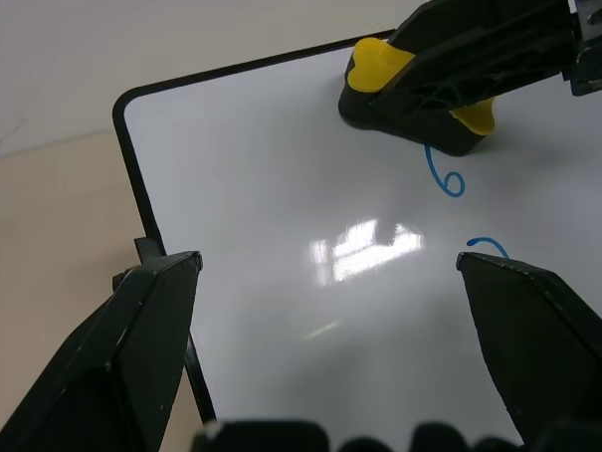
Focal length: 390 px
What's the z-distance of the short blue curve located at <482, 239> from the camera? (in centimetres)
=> 17.6 cm
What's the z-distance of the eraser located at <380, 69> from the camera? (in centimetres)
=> 16.1 cm
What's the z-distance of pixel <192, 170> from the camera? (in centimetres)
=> 16.7 cm
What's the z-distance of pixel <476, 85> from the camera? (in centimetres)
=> 14.4 cm
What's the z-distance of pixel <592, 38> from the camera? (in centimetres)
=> 13.0 cm
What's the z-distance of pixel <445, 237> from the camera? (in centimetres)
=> 17.3 cm
